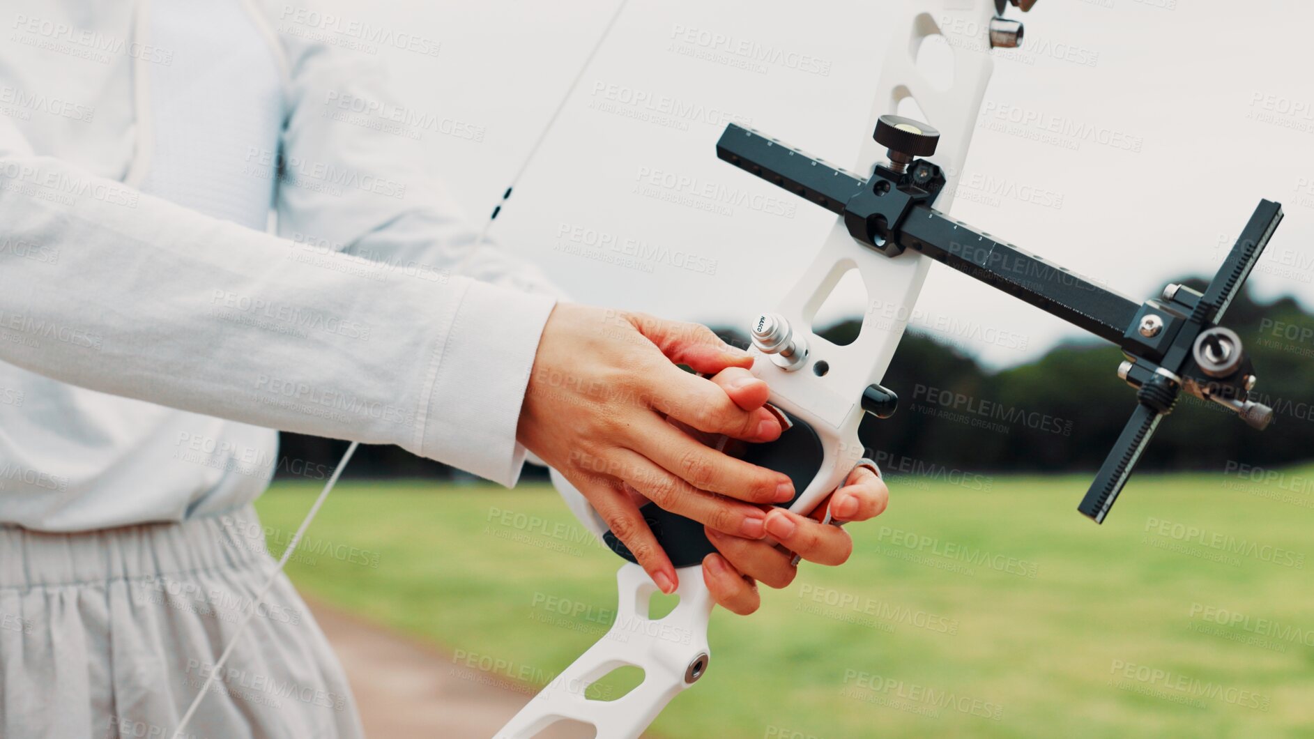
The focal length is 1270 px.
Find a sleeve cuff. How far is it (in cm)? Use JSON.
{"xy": [484, 381], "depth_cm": 59.5}
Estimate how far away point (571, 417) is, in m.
0.619
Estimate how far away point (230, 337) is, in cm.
58.1
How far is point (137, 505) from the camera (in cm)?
67.8
